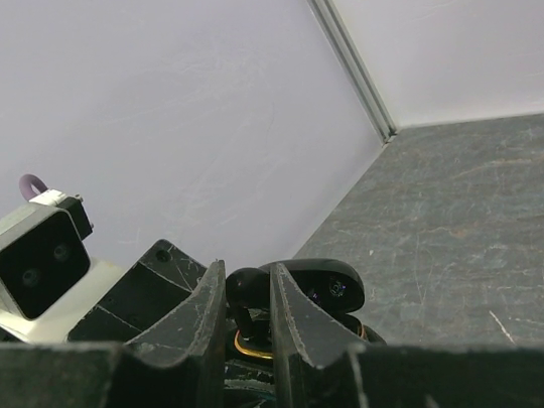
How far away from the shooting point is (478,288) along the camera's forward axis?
0.453m

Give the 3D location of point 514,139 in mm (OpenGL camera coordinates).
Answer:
(373, 99, -620)

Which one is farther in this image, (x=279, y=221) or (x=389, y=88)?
(x=389, y=88)

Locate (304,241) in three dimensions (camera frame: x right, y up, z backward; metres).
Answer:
(0.060, -0.070, -0.735)

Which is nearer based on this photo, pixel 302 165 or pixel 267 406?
pixel 267 406

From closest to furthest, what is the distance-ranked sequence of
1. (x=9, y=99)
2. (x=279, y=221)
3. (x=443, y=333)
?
1. (x=443, y=333)
2. (x=9, y=99)
3. (x=279, y=221)

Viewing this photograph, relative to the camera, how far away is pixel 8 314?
0.178 metres

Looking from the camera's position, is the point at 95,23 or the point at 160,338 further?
the point at 95,23

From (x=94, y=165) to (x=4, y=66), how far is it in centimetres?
17.1

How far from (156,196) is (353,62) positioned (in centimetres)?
49.2

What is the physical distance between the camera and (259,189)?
75.2 cm

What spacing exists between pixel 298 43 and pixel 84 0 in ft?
1.274

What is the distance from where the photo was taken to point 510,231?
491 mm

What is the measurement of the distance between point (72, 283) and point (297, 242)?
576 mm

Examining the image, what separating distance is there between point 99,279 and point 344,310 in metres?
0.127

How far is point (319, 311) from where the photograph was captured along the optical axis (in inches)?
3.81

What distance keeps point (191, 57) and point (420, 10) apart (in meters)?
0.394

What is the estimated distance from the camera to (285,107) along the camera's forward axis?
0.773 metres

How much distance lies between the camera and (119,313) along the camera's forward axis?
18.0cm

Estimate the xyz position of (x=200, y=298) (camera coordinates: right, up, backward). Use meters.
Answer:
(-0.019, -0.026, -0.105)

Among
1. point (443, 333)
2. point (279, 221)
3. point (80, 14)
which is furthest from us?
point (279, 221)

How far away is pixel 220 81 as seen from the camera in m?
0.694

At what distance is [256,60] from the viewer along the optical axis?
73.1cm
